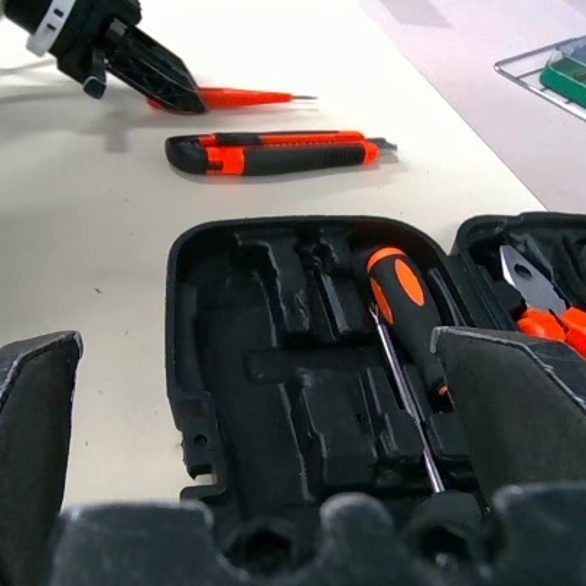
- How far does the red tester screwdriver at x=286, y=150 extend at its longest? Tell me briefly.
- About 142 millimetres, I think.
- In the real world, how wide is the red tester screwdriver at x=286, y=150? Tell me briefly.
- Close to 27 millimetres.
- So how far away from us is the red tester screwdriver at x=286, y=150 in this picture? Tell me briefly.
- Depth: 356 millimetres.
